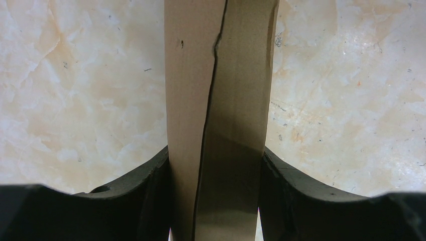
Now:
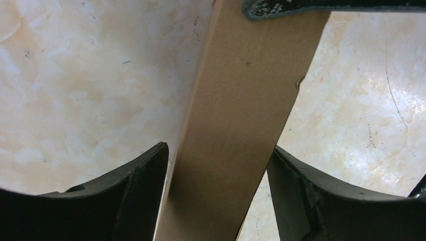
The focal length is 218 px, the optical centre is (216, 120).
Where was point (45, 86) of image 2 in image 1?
[79, 93]
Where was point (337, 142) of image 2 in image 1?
[380, 158]
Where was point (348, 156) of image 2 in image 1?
[395, 176]
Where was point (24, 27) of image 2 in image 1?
[63, 42]
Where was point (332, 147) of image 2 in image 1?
[373, 163]
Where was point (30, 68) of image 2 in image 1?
[68, 77]
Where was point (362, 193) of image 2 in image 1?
on the gripper
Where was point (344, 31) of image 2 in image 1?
[389, 26]
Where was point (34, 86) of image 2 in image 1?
[70, 93]
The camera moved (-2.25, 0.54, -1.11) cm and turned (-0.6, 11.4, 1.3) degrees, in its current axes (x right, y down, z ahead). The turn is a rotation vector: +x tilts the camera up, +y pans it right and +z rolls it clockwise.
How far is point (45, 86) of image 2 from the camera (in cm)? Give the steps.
Same point in image 1: (79, 93)
Lens distortion: small
With the camera's turn undone = (79, 93) rotated by (0.6, -11.4, -1.3) degrees = (8, 90)
Parallax in x = 8 − 45 = -37 px
Pixels from centre = 8 − 216 = -208 px
Depth = (focal length × move right − pixels from centre × move ahead) / parallax = (218 × (-2.25) − (-208) × (-1.11)) / (-37) = (-490.5 − 230.88) / (-37) = -721.38 / (-37) = 19.5 cm
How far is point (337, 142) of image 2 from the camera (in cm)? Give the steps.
Same point in image 1: (380, 158)
Lens distortion: small
With the camera's turn undone = (380, 158) rotated by (0.6, -11.4, -1.3) degrees = (321, 149)
Parallax in x = 321 − 337 = -16 px
Pixels from centre = 321 − 216 = 105 px
Depth = (focal length × move right − pixels from centre × move ahead) / parallax = (218 × (-2.25) − 105 × (-1.11)) / (-16) = (-490.5 − (-116.55)) / (-16) = -373.95 / (-16) = 23.4 cm
